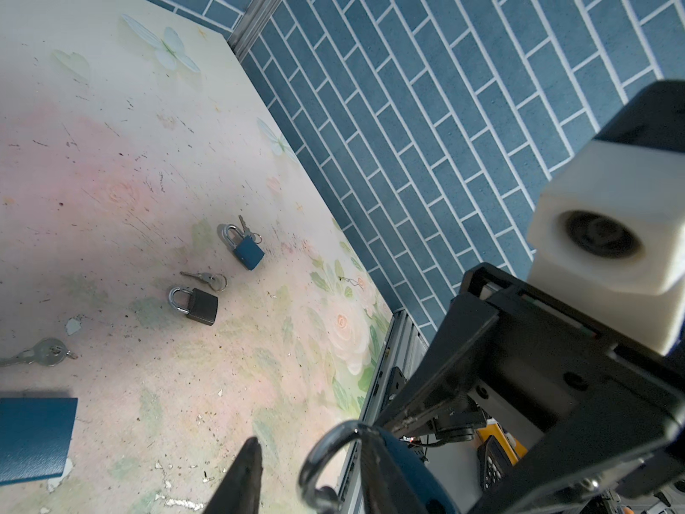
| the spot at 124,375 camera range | 0.213 m |
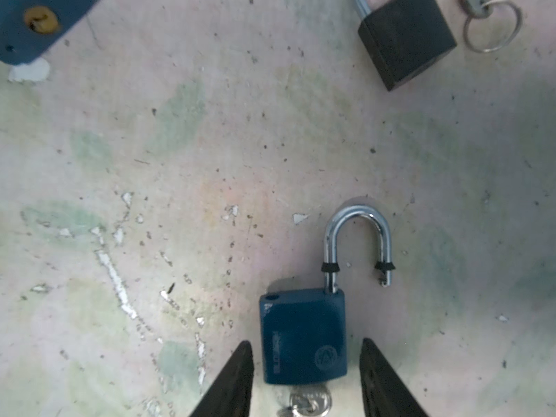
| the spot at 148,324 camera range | 0.115 m |
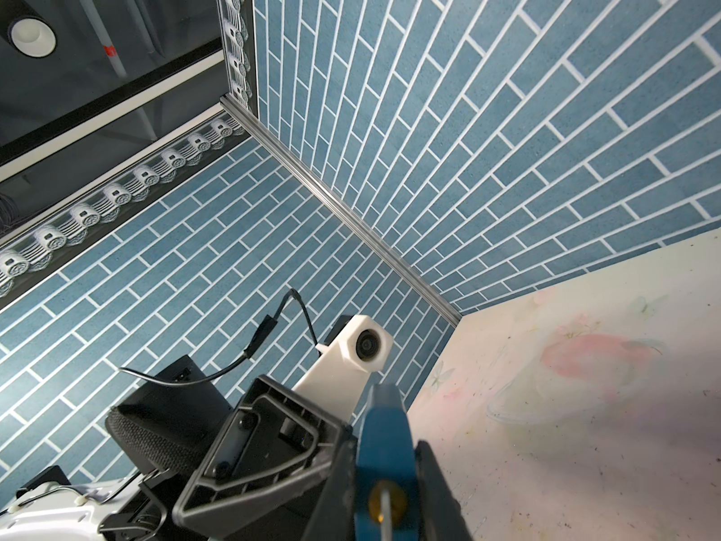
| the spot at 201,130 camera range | 0.924 m |
